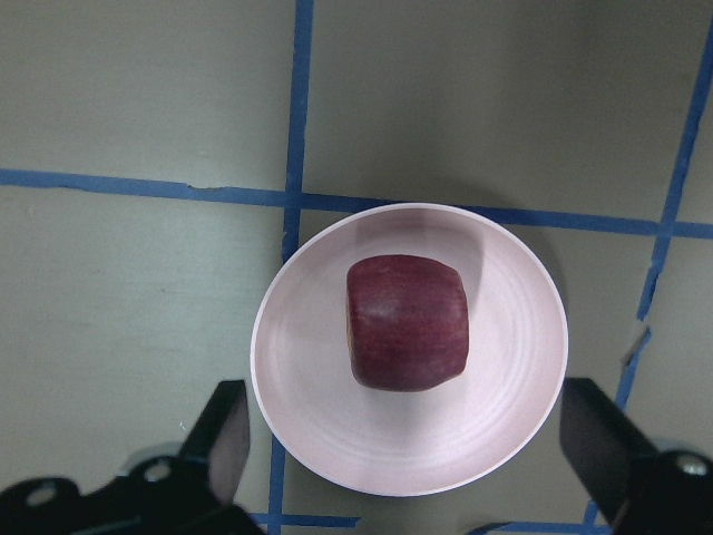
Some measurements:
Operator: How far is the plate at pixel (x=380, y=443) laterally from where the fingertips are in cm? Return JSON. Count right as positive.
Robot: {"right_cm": -0.5}
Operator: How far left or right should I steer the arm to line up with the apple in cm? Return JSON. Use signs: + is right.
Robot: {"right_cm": 0.7}
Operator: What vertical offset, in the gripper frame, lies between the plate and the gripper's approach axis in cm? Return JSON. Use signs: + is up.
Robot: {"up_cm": -12.5}
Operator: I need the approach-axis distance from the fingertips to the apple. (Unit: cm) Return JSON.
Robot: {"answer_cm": 10.5}
